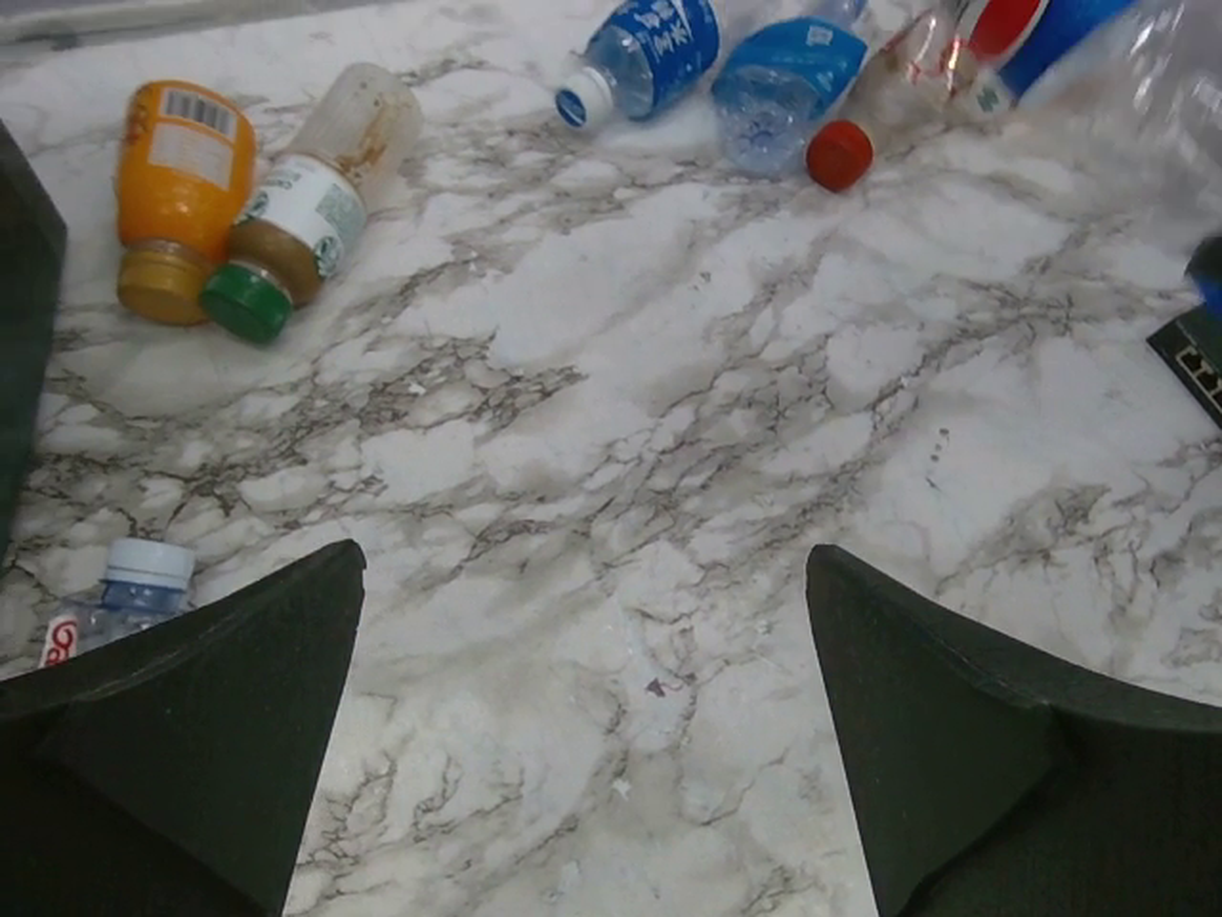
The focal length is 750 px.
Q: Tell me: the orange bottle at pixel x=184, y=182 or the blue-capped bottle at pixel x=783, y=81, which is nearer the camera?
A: The orange bottle is the nearer one.
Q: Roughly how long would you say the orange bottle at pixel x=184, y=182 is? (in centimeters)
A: About 12.3 cm.
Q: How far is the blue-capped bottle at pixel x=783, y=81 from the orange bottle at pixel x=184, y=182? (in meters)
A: Just about 0.352 m.
